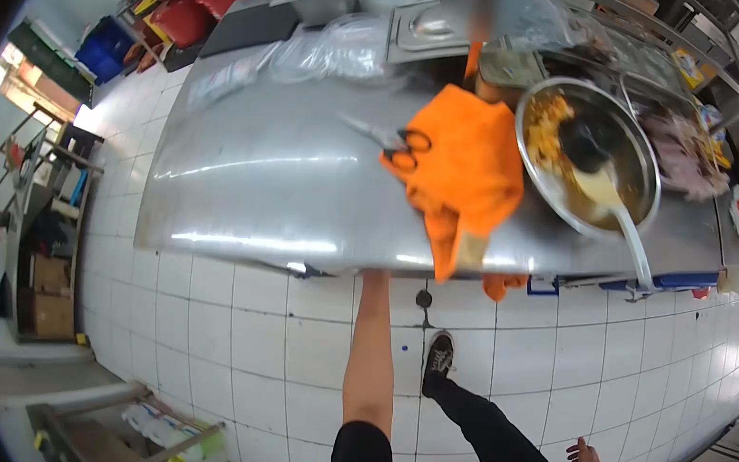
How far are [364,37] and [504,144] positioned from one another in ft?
0.935

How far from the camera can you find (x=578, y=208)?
1.089 ft

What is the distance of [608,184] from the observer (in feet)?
0.956

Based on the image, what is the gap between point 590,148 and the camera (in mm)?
292

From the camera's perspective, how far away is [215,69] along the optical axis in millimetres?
459

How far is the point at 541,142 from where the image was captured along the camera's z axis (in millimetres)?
332

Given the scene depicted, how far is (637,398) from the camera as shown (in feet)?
2.831

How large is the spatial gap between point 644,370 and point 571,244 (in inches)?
59.90

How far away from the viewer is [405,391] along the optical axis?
3.574ft

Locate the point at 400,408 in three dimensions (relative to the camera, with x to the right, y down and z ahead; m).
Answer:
(0.118, 0.778, 1.110)

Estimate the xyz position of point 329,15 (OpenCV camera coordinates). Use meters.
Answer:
(-0.092, -0.427, 0.461)

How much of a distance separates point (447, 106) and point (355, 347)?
1.287 feet

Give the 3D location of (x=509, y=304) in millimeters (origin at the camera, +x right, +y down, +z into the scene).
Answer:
(596, 314, 1124)

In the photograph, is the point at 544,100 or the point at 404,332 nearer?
the point at 544,100

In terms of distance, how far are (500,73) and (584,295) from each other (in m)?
1.215

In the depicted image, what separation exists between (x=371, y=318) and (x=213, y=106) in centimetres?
47.7

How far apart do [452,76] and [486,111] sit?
133 mm

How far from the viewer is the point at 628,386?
896 mm

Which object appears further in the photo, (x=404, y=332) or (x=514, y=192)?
(x=404, y=332)

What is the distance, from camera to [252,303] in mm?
1290
